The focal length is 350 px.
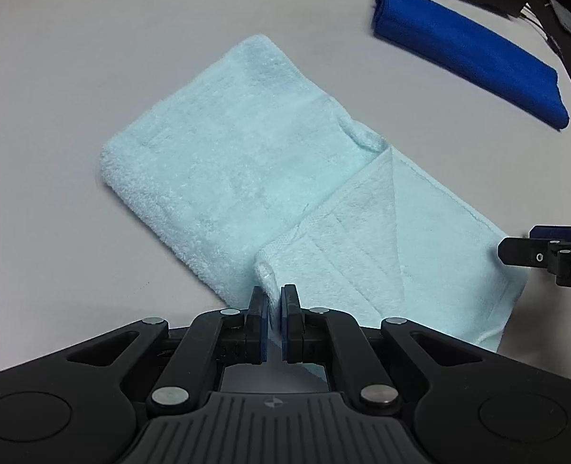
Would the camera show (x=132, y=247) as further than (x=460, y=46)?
No

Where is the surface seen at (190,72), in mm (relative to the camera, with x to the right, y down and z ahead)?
(-75, -126, 256)

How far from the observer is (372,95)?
27.3 cm

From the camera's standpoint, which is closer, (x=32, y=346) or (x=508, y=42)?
(x=32, y=346)

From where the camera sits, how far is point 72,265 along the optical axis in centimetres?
20.0

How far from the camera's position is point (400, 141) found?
26.2cm

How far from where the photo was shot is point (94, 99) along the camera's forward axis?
0.24 m

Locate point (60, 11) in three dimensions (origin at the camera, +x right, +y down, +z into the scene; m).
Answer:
(-0.235, -0.227, 0.264)

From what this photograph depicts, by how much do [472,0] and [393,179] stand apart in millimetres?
369

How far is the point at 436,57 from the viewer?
0.29m

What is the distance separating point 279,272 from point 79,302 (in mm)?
129

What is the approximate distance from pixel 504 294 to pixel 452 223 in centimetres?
6.5

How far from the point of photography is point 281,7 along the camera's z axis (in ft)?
0.97

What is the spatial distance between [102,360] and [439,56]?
1.160 ft

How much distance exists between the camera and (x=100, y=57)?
0.25 metres

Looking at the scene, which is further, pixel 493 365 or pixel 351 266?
pixel 351 266

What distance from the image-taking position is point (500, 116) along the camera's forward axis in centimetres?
29.5

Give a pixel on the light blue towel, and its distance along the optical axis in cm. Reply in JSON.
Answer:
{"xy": [248, 162], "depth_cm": 20.9}
